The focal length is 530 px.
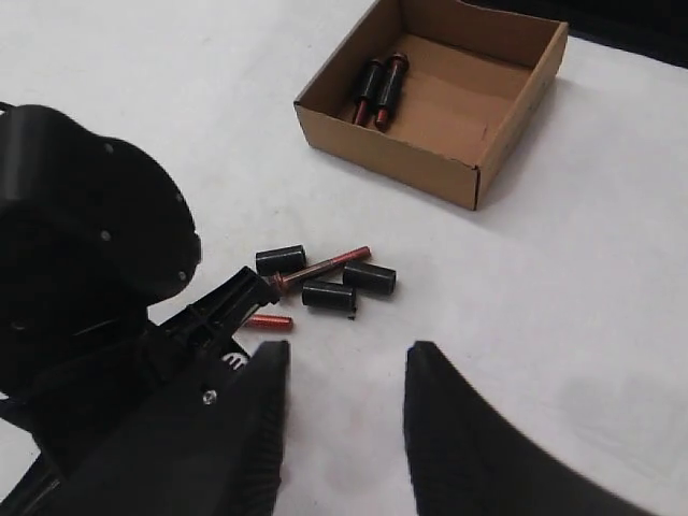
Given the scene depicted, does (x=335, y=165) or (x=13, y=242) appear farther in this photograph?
(x=335, y=165)

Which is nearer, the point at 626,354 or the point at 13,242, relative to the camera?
the point at 13,242

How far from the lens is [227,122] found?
451mm

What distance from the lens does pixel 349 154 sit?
395mm

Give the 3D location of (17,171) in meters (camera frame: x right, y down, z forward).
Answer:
(-0.089, -0.017, 0.142)

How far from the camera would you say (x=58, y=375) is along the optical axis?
180mm

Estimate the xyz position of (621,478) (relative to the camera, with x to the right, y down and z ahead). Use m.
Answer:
(0.143, 0.129, 0.281)

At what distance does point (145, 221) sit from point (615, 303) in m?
0.277

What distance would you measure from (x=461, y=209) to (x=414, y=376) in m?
0.274

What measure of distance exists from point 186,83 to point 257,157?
0.118 meters

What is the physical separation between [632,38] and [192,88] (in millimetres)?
373

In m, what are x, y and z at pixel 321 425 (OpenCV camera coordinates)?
(-0.017, 0.115, 0.318)

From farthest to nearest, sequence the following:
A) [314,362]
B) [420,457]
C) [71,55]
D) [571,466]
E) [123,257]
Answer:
1. [71,55]
2. [314,362]
3. [571,466]
4. [123,257]
5. [420,457]

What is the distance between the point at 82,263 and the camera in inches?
6.49

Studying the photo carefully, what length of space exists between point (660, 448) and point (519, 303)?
0.345 ft

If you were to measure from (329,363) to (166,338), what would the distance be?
14.7 cm

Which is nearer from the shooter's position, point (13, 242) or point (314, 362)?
point (13, 242)

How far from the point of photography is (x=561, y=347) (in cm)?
31.9

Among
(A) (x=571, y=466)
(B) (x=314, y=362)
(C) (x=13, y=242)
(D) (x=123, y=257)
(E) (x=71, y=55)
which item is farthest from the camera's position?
(E) (x=71, y=55)

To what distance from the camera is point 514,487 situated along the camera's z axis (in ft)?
0.226

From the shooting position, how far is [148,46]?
0.514m

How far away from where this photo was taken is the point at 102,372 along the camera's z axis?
0.612 feet

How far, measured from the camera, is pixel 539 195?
0.370 metres
